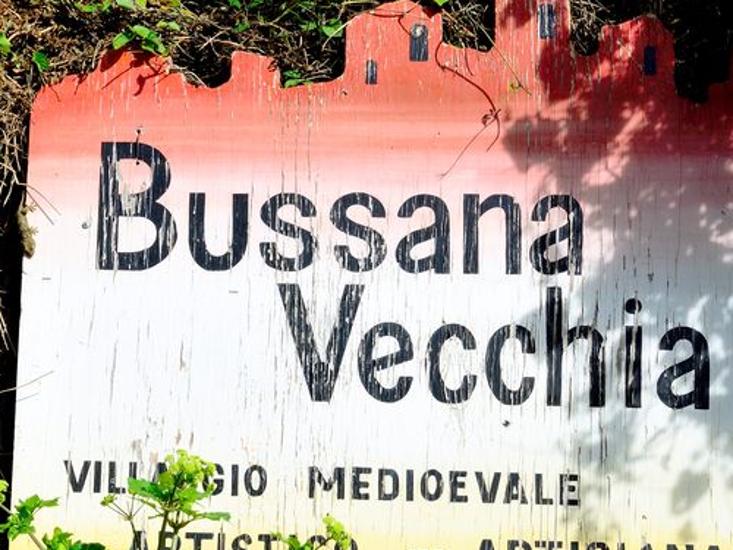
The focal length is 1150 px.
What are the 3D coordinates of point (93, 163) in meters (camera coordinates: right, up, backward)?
(-0.70, 0.29, -2.92)

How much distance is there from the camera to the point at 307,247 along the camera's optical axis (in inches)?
116

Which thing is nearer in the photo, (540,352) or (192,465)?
(192,465)

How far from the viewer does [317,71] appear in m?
3.15

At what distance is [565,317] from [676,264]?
32 centimetres

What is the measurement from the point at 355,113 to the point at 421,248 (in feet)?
1.28

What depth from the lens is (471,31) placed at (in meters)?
3.18

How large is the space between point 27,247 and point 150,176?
36cm

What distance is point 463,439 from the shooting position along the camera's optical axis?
113 inches

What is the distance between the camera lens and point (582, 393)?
2.94m

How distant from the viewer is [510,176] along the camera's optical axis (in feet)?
9.93

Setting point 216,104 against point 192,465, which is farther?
point 216,104

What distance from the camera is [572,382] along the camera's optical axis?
9.65ft

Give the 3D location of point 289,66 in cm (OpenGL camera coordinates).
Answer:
(-21, 56, -314)

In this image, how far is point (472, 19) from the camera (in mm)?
3195

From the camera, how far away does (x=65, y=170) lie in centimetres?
291

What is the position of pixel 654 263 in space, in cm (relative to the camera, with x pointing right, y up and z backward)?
(72, 3, -302)

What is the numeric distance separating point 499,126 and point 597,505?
38.7 inches

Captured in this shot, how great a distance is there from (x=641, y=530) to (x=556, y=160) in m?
0.95

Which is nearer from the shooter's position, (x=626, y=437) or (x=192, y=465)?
(x=192, y=465)

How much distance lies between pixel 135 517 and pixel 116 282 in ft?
1.93
